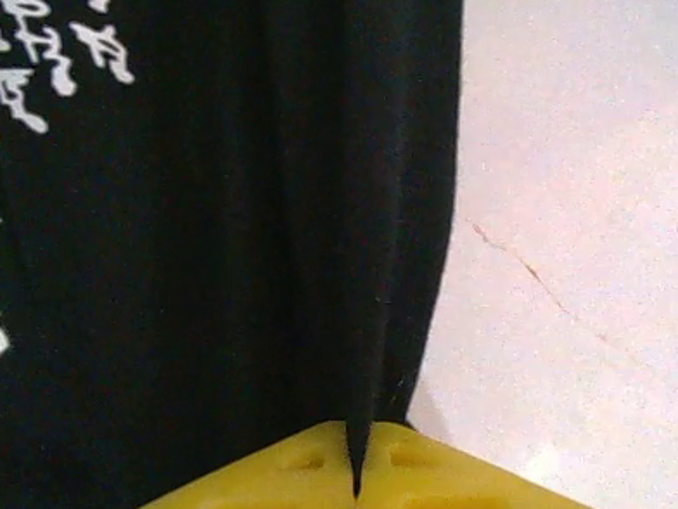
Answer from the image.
Question: Which one's nearer, the black cloth @ [246, 139] or the spot at pixel [473, 279]?
Answer: black cloth @ [246, 139]

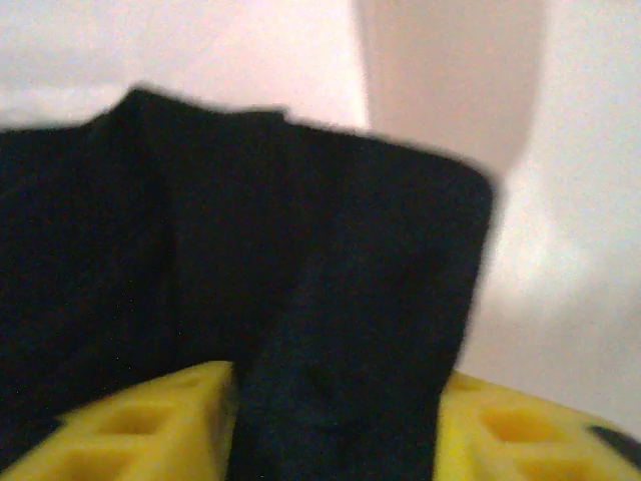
Question: Which one's nearer, the spot at pixel [215, 244] or the spot at pixel [524, 75]?
Answer: spot at pixel [215, 244]

